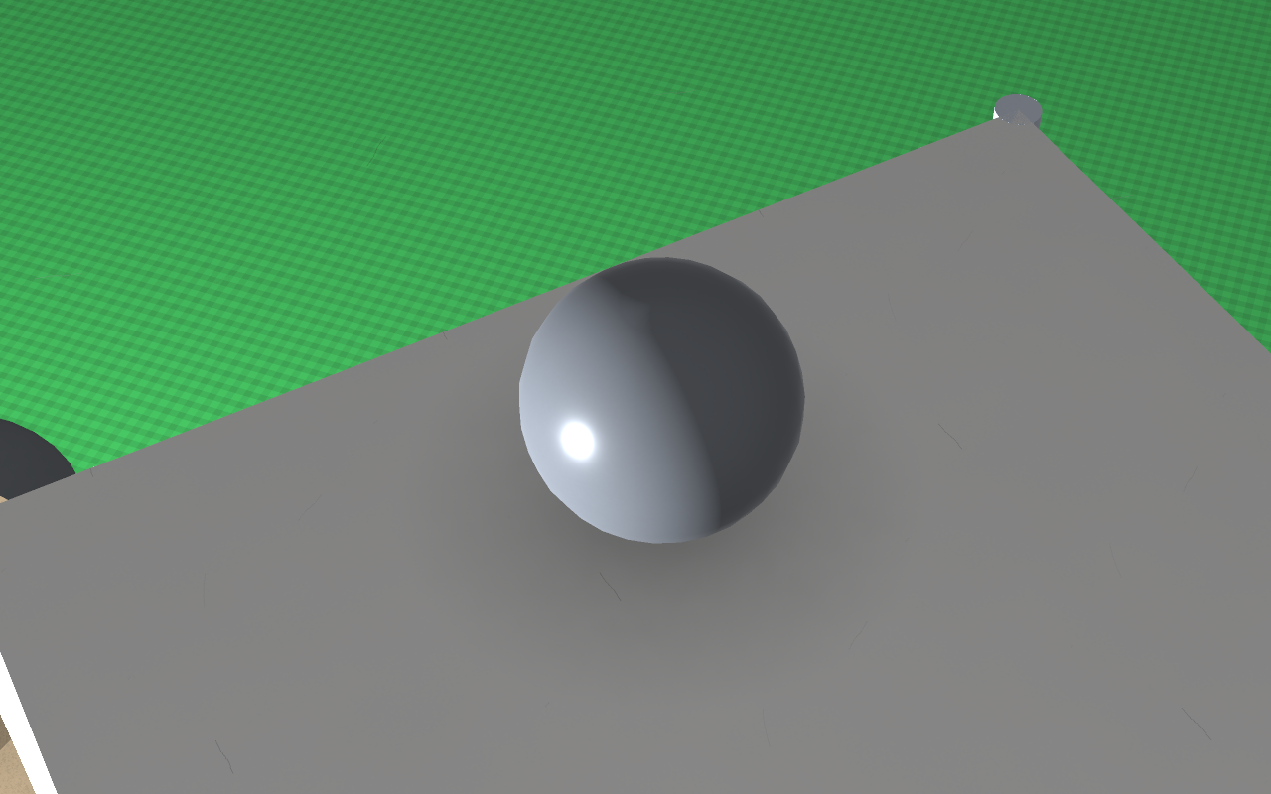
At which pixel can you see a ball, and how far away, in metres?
(661, 400), 0.442 metres

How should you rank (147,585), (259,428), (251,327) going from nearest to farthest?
(147,585), (259,428), (251,327)

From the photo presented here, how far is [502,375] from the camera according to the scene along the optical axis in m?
0.53

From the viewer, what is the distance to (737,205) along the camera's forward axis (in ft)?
4.48

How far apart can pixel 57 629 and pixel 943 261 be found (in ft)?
0.82

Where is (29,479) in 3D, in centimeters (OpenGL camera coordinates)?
(-35.7, -4.9, -119.8)

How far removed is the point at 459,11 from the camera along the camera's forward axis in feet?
4.96

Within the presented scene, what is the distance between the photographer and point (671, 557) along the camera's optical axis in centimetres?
48.7

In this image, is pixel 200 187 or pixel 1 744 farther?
pixel 200 187

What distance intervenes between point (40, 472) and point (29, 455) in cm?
1.6

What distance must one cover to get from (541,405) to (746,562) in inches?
2.64

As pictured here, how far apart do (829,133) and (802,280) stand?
884mm

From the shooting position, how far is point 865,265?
1.811 feet

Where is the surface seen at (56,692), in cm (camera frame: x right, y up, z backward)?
(-13.2, -6.7, -46.3)

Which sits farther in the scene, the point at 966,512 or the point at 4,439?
the point at 4,439

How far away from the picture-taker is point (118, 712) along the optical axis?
1.506ft

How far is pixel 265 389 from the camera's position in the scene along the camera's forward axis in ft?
4.13

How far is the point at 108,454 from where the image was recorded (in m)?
1.23
